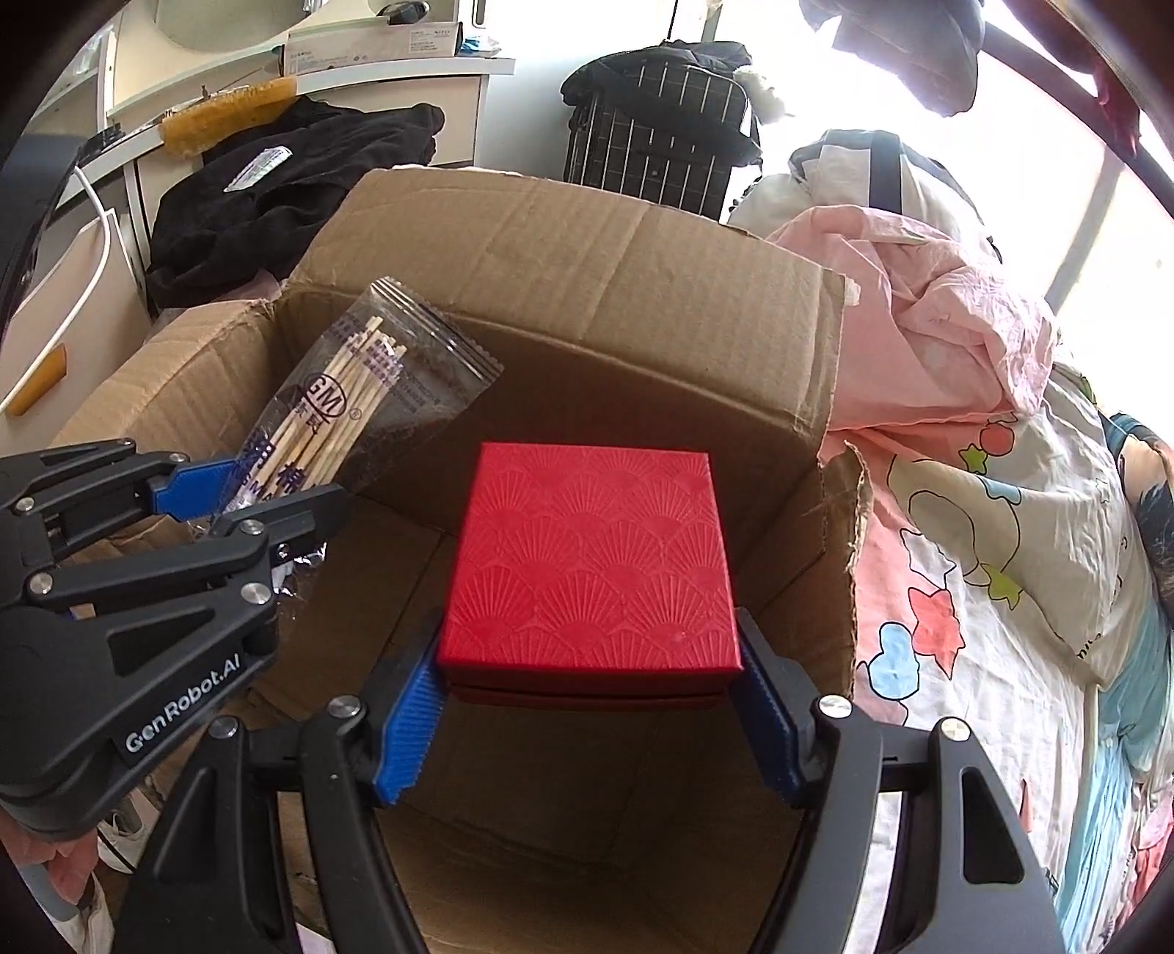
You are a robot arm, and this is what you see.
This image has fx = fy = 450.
Horizontal move in the image needed to bring the red box located at (x=593, y=577) to the pink cloth located at (x=939, y=339): right.
Sliding the red box located at (x=593, y=577) over to the pink cloth located at (x=939, y=339) would move it in the image in this vertical direction: up.
Relative to the red box located at (x=593, y=577), the pink cloth located at (x=939, y=339) in camera depth is farther.
